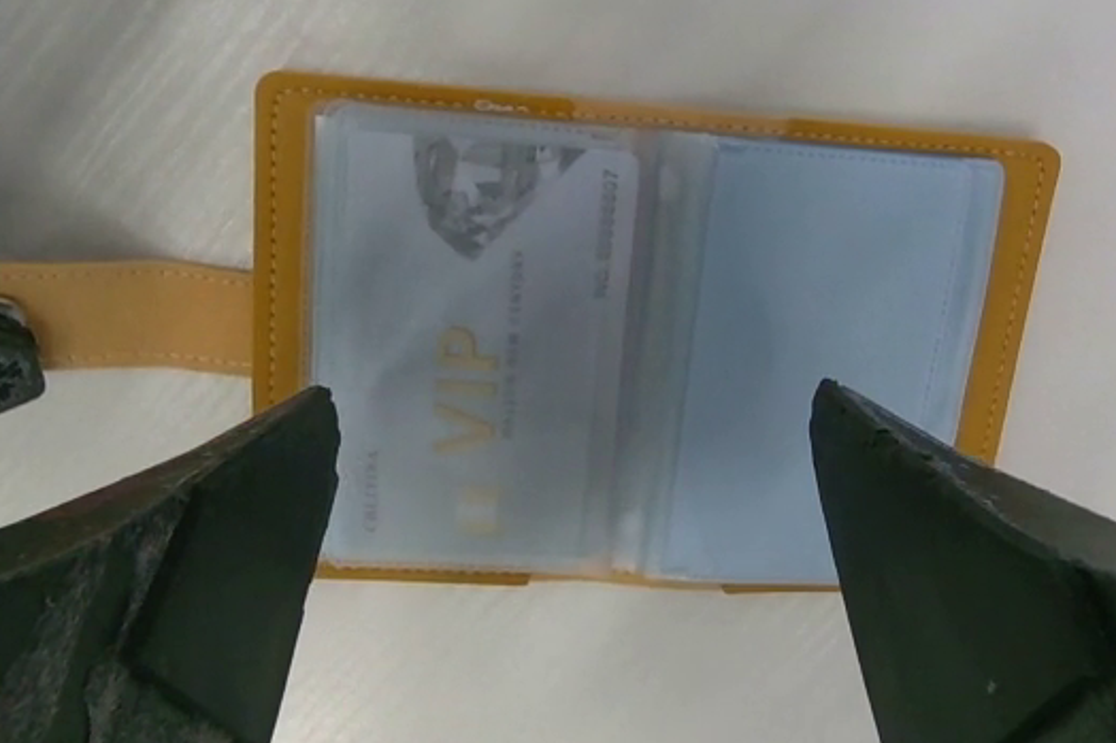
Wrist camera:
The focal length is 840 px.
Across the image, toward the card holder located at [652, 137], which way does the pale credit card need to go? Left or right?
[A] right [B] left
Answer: A
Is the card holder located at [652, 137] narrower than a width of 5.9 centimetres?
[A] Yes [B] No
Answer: B
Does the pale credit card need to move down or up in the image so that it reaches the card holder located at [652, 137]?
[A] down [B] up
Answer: B
